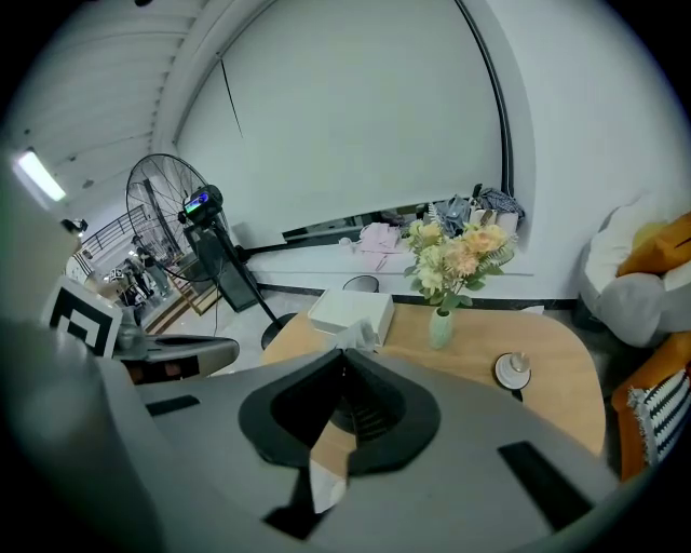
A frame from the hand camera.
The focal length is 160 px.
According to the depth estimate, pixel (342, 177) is 858 mm from the camera.
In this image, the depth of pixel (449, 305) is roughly 232 mm.
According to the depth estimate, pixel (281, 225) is 1260 mm from the camera.
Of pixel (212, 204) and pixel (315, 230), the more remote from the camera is pixel (315, 230).
